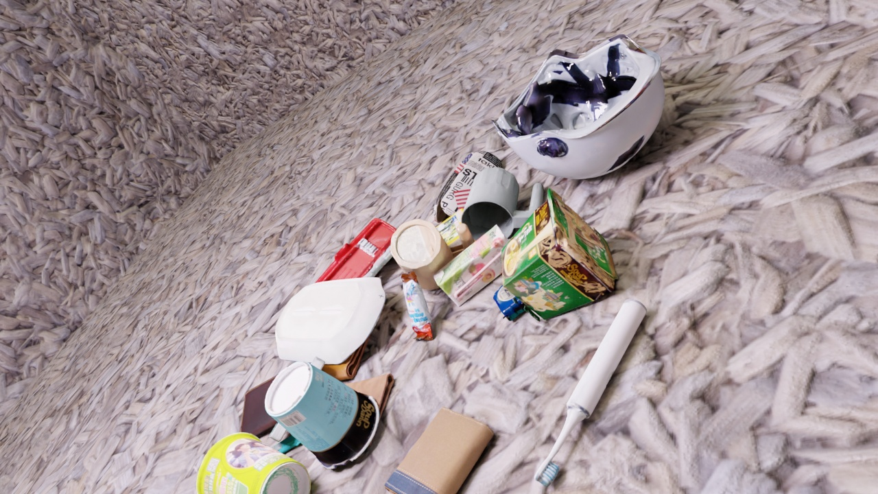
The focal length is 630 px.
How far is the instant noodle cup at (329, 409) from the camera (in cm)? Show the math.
Opposite edges: (281, 370), (367, 448)
Real size: about 15.0 cm
Size in the image = sqrt((367 - 281)^2 + (448 - 370)^2) = 116 px
Distance = focal length * real size / size in the image = 630 * 15.0 / 116 = 81.5 cm
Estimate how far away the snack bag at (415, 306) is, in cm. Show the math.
Opposite edges: (408, 272), (425, 340)
Real size: about 10.2 cm
Size in the image = sqrt((425 - 408)^2 + (340 - 272)^2) = 70 px
Distance = focal length * real size / size in the image = 630 * 10.2 / 70 = 91.8 cm
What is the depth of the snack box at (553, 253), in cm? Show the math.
Opposite edges: (528, 217), (609, 294)
Real size: about 13.9 cm
Size in the image = sqrt((609 - 528)^2 + (294 - 217)^2) = 112 px
Distance = focal length * real size / size in the image = 630 * 13.9 / 112 = 78.2 cm
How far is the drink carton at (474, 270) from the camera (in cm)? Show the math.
Opposite edges: (441, 288), (506, 238)
Real size: about 12.1 cm
Size in the image = sqrt((506 - 441)^2 + (288 - 238)^2) = 82 px
Distance = focal length * real size / size in the image = 630 * 12.1 / 82 = 93.0 cm
